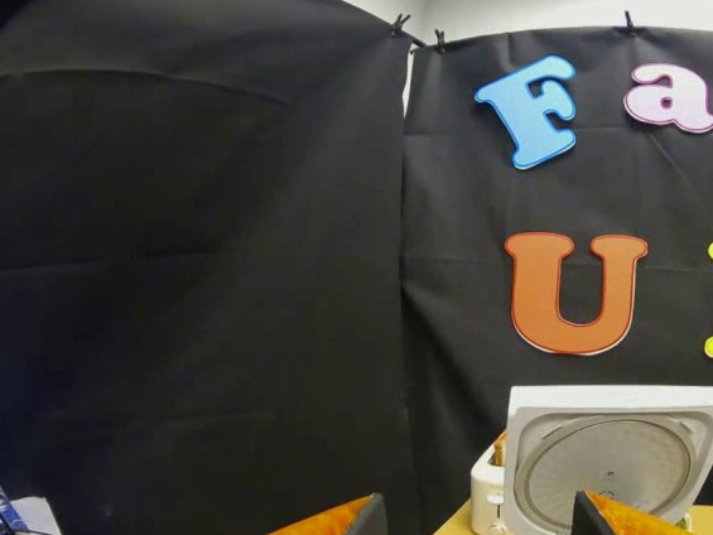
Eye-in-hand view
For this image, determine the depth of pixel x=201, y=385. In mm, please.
Pixel x=201, y=385 is at a depth of 694 mm.

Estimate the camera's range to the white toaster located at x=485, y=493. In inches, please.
From the lens, the white toaster located at x=485, y=493 is about 22 in away.

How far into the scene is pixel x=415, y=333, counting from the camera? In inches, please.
The z-distance from the camera to pixel x=415, y=333 is 40 in.

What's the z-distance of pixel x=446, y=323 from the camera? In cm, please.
Pixel x=446, y=323 has a depth from the camera of 96 cm.

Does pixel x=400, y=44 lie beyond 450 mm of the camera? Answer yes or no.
Yes

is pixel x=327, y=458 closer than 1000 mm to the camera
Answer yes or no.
Yes

